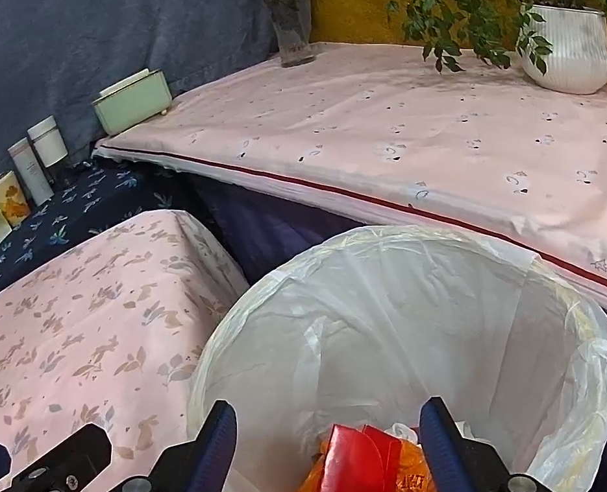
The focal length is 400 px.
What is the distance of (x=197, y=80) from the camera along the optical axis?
1130 mm

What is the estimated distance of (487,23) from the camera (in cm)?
49.3

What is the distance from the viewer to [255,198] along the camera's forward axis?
2.586 ft

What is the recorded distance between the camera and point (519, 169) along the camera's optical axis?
31.1cm

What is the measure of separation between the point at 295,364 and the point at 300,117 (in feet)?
1.226

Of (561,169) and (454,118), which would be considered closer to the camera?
(561,169)

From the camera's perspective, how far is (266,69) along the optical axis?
1.090 meters

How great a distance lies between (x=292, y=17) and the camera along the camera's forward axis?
101.6 centimetres

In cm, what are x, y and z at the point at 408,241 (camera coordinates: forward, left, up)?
(30.7, -8.1, 0.5)

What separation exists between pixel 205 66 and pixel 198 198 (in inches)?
19.61

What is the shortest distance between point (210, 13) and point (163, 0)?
15.1cm

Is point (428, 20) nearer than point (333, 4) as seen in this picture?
Yes

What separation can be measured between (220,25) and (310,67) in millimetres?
379

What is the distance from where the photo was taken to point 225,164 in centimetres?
50.1

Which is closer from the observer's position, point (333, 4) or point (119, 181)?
point (119, 181)

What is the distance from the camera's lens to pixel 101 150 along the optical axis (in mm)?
914

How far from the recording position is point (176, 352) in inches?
11.05

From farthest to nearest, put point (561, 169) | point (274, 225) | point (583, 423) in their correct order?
point (274, 225), point (561, 169), point (583, 423)

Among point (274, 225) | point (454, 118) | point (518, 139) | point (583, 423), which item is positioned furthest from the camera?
point (274, 225)

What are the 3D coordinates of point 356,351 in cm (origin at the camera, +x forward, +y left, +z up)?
(35.3, -4.7, -9.4)

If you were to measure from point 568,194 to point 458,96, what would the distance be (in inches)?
11.91

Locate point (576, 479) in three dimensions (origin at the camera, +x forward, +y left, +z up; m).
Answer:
(0.124, -0.120, -0.098)

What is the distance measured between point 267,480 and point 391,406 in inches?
7.22
